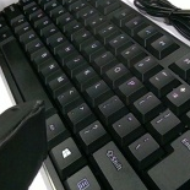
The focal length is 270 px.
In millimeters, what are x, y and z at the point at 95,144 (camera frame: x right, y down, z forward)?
(1, 29, 161)

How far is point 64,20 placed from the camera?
25.9cm

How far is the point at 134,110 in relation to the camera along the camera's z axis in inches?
6.56

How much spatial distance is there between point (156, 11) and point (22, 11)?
15.1 centimetres

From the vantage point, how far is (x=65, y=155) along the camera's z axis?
16.2 cm

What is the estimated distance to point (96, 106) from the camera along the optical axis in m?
0.182

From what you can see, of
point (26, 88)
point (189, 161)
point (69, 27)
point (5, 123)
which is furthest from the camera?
point (69, 27)

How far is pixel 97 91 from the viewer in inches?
7.27

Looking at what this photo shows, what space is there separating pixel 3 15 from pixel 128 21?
15.8 cm

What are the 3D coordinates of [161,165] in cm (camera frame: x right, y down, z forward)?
(3.5, 3.7, 13.6)

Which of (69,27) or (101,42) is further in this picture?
(69,27)

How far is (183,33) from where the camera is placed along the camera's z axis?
221 millimetres

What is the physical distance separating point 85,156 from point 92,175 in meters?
0.017

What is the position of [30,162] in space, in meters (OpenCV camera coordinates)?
(-0.019, 0.020, 0.082)

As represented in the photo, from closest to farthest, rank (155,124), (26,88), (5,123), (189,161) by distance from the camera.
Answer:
(5,123) < (189,161) < (155,124) < (26,88)

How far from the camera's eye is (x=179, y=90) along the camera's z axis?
0.530ft

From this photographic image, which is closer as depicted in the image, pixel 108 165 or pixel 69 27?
pixel 108 165

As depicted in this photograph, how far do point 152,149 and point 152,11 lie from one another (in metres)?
0.151

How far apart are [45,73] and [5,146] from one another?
0.497ft

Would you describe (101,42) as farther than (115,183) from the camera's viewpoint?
Yes

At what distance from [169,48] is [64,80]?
82 millimetres

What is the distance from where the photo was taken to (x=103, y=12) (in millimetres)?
250

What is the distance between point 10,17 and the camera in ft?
0.973
